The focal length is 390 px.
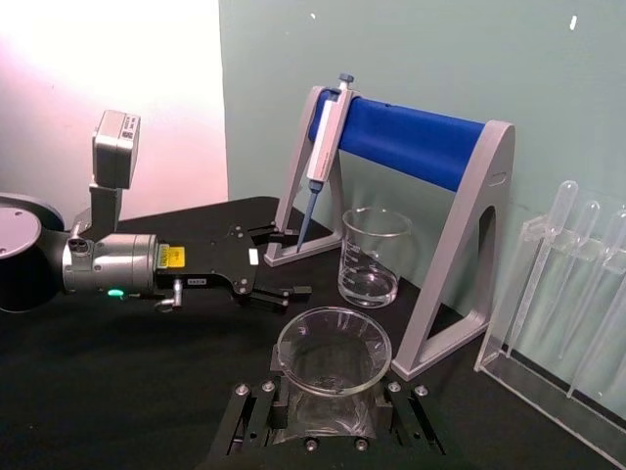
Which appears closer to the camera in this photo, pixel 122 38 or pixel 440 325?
pixel 440 325

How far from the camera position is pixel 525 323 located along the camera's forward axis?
454mm

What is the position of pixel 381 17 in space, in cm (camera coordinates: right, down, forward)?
(10.0, -30.7, 53.8)

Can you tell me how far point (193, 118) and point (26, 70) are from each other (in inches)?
14.09

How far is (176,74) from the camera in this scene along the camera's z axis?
940 millimetres

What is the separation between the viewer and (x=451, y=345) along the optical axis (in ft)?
1.50

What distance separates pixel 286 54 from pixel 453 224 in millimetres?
540

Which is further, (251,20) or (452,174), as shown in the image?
(251,20)

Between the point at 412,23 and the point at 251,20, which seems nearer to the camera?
the point at 412,23

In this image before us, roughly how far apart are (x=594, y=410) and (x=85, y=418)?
1.640 ft

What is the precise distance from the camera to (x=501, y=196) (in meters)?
0.38

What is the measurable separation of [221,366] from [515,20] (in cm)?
48.3

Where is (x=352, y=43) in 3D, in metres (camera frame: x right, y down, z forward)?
(0.065, -0.298, 0.595)

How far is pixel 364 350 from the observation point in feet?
0.56

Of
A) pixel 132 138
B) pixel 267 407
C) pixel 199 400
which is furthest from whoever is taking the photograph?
pixel 199 400

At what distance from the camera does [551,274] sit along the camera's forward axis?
416mm

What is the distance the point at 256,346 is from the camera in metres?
0.45

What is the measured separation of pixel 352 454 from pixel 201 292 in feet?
1.53

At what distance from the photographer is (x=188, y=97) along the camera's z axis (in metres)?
0.98

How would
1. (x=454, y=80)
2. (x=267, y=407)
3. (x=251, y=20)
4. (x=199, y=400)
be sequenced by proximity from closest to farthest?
1. (x=267, y=407)
2. (x=199, y=400)
3. (x=454, y=80)
4. (x=251, y=20)

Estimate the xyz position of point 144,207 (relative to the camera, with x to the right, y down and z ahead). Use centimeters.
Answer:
(-45.5, -7.7, 105.1)

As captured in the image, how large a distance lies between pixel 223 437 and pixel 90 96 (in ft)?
3.12

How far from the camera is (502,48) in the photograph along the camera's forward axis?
1.359 ft
